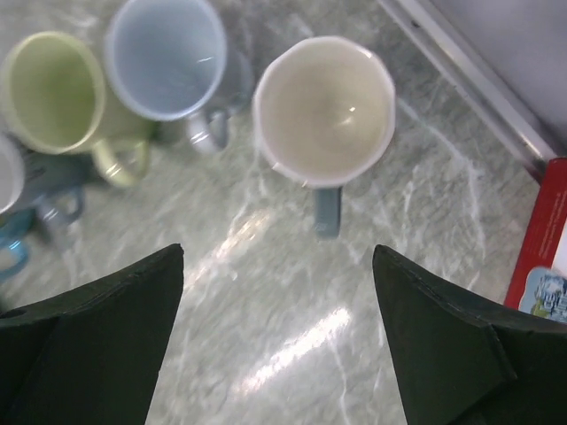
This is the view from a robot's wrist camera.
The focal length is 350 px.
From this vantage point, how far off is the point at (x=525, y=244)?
28.4 cm
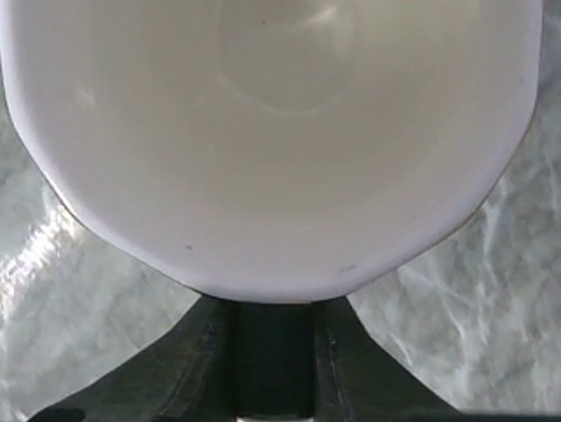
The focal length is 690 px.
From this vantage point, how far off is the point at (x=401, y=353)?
23.3 cm
